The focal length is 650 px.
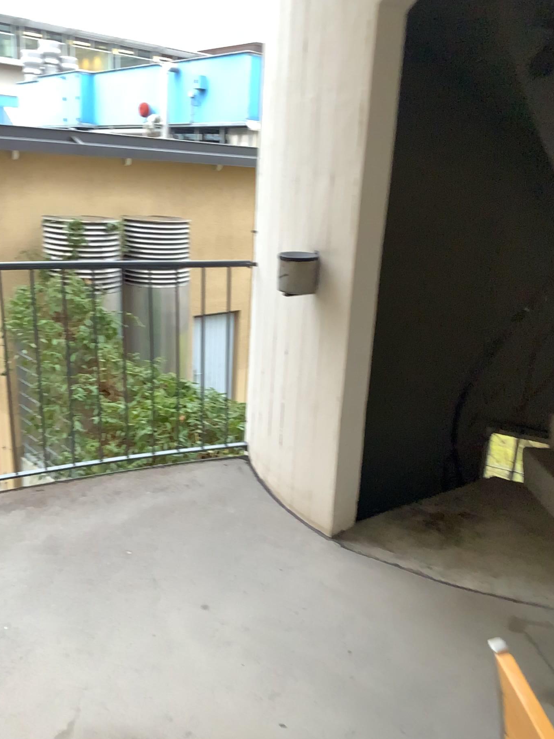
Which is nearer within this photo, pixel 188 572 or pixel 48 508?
pixel 188 572

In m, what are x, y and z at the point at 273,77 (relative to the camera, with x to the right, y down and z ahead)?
(-0.02, -1.23, 2.71)

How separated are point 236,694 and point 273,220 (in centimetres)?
183

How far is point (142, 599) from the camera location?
7.34 ft

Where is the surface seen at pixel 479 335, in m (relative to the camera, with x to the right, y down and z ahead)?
(1.53, -0.26, 4.87)

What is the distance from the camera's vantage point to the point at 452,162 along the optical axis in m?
4.52

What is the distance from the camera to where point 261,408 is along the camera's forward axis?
3.06 meters

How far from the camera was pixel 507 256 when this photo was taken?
469 centimetres

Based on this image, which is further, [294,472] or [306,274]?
[294,472]

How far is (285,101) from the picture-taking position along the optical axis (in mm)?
2581

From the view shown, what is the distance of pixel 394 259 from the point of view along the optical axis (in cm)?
471

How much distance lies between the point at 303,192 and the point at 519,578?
172cm

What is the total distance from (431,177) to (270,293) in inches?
88.4

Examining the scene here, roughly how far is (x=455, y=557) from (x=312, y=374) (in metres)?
0.94

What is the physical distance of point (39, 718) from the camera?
174 centimetres

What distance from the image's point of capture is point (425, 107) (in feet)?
14.3

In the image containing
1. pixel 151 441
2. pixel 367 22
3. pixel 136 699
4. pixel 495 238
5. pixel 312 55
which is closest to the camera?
pixel 136 699

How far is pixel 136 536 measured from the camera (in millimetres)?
2615

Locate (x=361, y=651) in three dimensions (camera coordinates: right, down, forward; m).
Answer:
(0.27, 0.90, 2.08)

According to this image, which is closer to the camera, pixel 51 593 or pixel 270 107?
pixel 51 593

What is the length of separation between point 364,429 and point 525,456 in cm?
164

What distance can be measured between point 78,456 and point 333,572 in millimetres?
1350

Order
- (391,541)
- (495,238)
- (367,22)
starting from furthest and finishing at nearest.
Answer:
(495,238), (391,541), (367,22)
